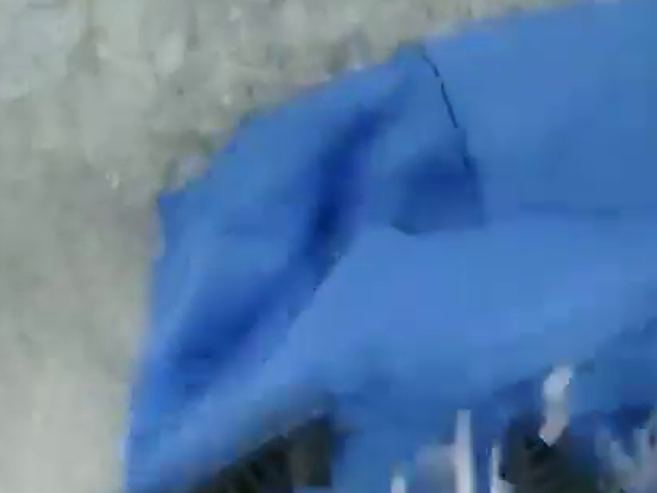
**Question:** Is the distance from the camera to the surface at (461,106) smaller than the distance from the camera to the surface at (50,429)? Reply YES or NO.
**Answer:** YES

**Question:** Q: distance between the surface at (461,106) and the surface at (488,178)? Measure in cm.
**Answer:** 1.6

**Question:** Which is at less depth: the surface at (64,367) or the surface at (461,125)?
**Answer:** surface at (461,125)

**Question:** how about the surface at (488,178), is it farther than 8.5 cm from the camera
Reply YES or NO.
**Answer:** YES

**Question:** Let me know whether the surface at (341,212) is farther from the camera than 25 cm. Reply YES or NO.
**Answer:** NO

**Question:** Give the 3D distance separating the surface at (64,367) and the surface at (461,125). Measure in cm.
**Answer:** 11.3

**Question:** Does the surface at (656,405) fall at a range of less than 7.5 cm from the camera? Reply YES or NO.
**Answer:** NO

